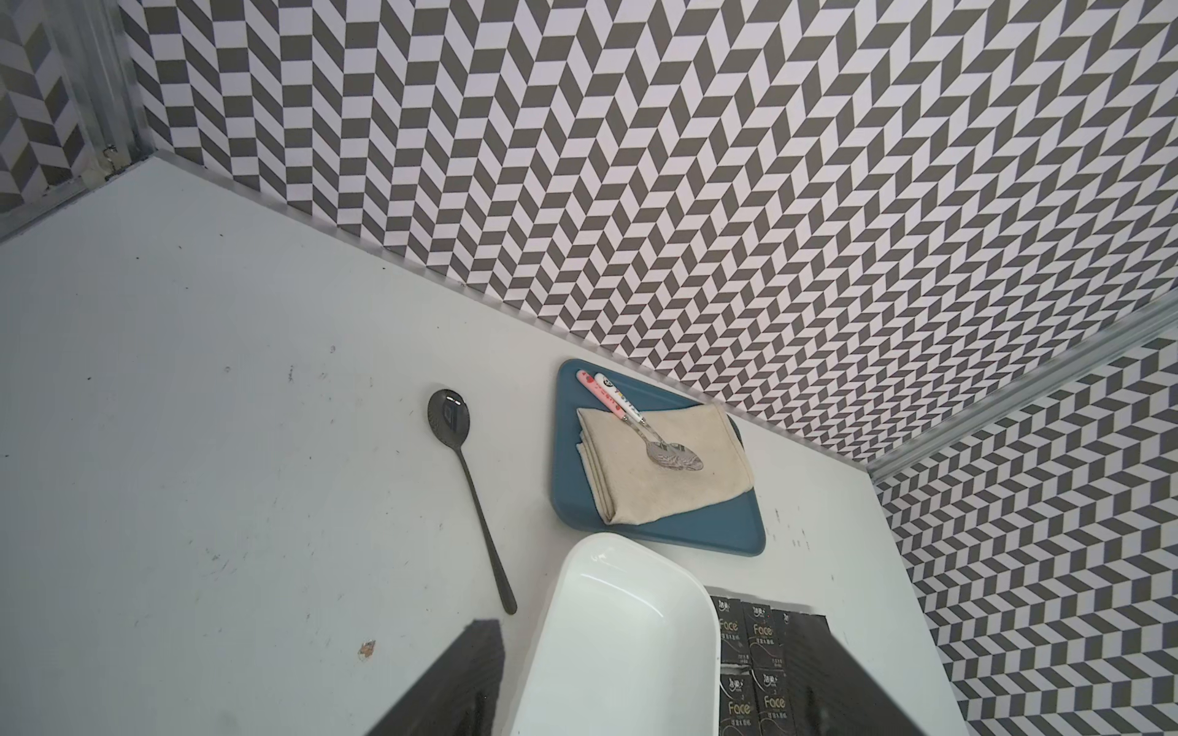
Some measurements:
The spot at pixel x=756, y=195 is 272 millimeters above the work surface.
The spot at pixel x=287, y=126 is 83 millimeters above the work surface.
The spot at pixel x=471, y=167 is 137 millimeters above the work surface.
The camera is 390 millimeters above the work surface.
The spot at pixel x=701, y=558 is 0 millimeters above the work surface.
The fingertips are 300 millimeters off the work surface.
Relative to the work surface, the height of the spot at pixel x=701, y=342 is 75 millimeters.
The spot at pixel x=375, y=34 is 202 millimeters above the work surface.
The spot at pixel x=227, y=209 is 0 millimeters above the work surface.
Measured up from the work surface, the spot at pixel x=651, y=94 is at 289 millimeters.
